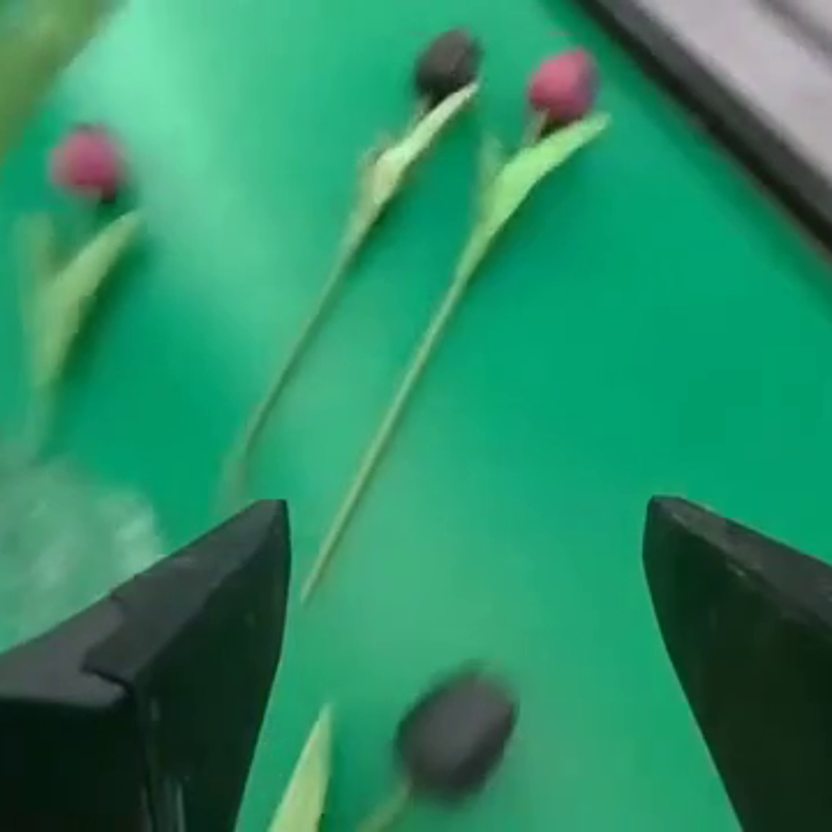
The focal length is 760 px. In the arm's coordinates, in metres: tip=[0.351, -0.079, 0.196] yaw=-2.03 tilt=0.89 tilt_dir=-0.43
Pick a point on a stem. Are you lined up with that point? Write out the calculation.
Stem: at (396, 798)
Where the gripper would land, going straight down: (442, 721)
Gap right in the image ≈ -0.017 m
Gap up in the image ≈ -0.022 m
Image right, in the arm's axes = (cos(yaw), sin(yaw)) = (cos(-2.03), sin(-2.03)) = (-0.443, -0.896)
Image up, in the arm's axes = (-sin(yaw), cos(yaw)) = (0.896, -0.443)
Move = gap right × image right + gap up × image up = -0.017 × (-0.443, -0.896) + (-0.022) × (0.896, -0.443) = (-0.012, 0.025) m
Goal = tip + move = (0.351, -0.079) + (-0.012, 0.025) = (0.339, -0.054) m
Length of the move = √((-0.012)² + 0.025²) = 0.028 m
Lined up (within 0.02 m)? 0.028 ≥ 0.02, so no
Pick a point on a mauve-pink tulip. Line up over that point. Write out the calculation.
Mauve-pink tulip: at (565, 79)
Where the gripper would land, going straight down: (442, 721)
Gap right in the image ≈ 0.077 m
Gap up in the image ≈ 0.319 m
Image right, in the arm's axes = (cos(yaw), sin(yaw)) = (cos(-2.03), sin(-2.03)) = (-0.443, -0.896)
Image up, in the arm's axes = (-sin(yaw), cos(yaw)) = (0.896, -0.443)
Move = gap right × image right + gap up × image up = 0.077 × (-0.443, -0.896) + 0.319 × (0.896, -0.443) = (0.252, -0.210) m
Goal = tip + move = (0.351, -0.079) + (0.252, -0.210) = (0.603, -0.289) m
Length of the move = √(0.252² + (-0.210)²) = 0.328 m
Lined up to begin with (within 0.02 m)? 0.328 ≥ 0.02, so no
